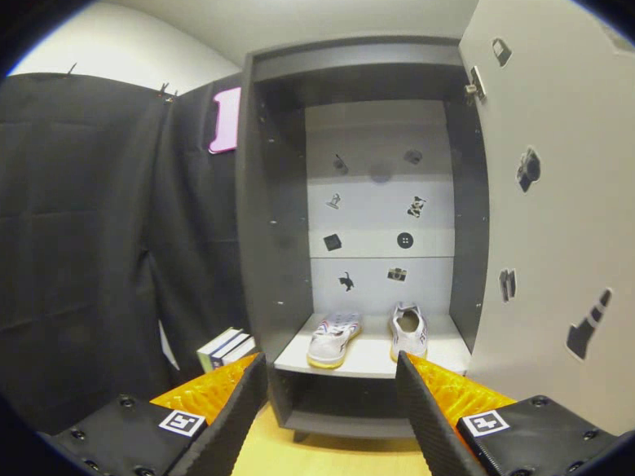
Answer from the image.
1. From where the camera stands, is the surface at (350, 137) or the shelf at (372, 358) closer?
The shelf at (372, 358) is nearer.
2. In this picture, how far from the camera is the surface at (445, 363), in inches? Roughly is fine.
Close to 14 inches.
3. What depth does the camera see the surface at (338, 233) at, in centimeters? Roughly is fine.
I'd say 64 centimeters.
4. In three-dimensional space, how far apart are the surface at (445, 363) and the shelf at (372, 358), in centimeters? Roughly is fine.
Around 13 centimeters.
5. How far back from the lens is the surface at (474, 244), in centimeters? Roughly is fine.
Estimated at 40 centimeters.
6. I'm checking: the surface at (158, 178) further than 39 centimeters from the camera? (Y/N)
Y.
